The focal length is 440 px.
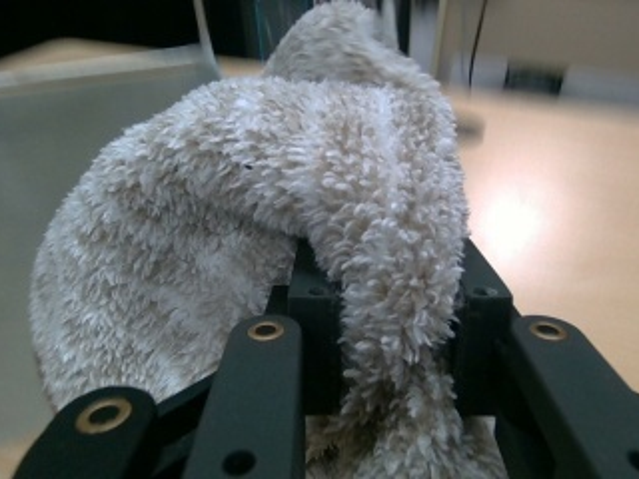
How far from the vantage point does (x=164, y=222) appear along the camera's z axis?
104 mm

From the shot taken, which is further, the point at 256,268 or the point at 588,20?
the point at 588,20

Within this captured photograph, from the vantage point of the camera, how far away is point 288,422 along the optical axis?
5.3 centimetres

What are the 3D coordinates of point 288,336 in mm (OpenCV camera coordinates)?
(-5, 16, 70)

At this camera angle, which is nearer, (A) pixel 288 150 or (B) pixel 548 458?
(B) pixel 548 458

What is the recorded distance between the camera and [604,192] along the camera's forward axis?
31.5cm

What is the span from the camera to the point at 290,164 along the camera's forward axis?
0.09m

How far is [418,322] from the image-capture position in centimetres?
7.4

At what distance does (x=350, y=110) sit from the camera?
90 millimetres

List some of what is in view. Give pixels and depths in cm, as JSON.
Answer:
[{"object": "fluffy towel", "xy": [254, 228], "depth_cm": 9.5}]

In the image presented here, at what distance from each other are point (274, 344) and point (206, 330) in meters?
0.04

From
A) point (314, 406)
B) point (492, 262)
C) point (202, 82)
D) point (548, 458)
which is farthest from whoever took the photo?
point (202, 82)

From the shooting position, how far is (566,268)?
0.26 metres

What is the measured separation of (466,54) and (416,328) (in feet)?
5.22

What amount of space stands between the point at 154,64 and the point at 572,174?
0.48 meters

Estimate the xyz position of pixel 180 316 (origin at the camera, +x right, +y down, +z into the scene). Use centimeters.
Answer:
(-3.2, 1.8, 10.2)

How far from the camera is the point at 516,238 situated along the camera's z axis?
0.28m

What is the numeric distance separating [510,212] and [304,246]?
9.98 inches
